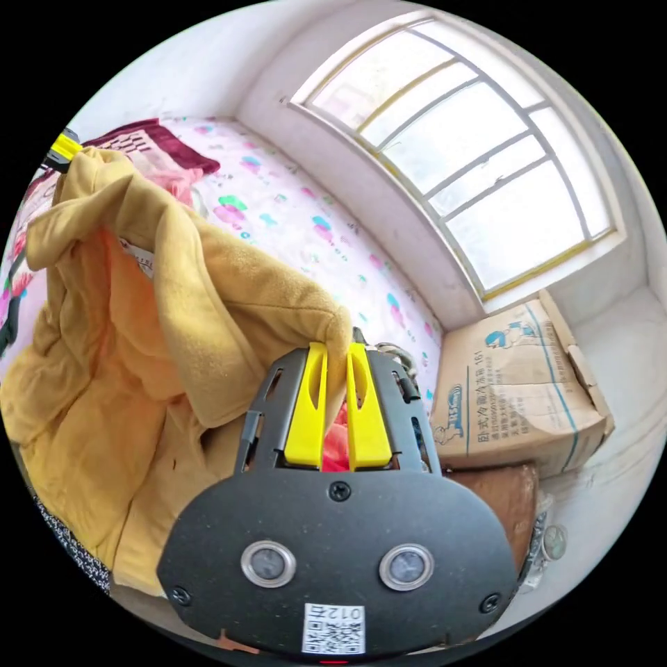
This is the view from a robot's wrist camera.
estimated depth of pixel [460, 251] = 143.1 centimetres.
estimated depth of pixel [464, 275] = 141.8 centimetres.
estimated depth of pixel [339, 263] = 109.9 centimetres.
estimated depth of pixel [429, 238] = 135.7 centimetres.
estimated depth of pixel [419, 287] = 168.9 centimetres.
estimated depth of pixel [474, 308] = 154.7 centimetres.
